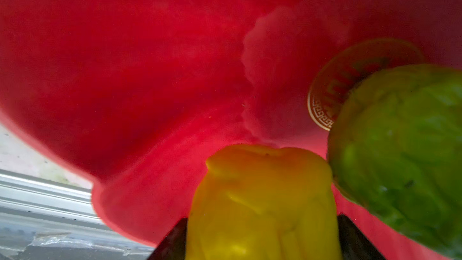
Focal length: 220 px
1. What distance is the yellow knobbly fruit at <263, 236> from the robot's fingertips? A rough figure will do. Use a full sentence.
The straight-line distance between the gripper tips and the yellow knobbly fruit at <263, 236> is 0.03 metres.
